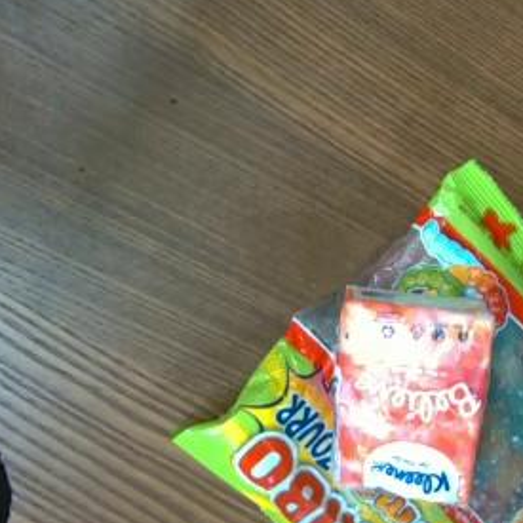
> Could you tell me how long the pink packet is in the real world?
7.3 centimeters
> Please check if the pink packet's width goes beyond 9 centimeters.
no
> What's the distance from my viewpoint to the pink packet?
20.8 centimeters
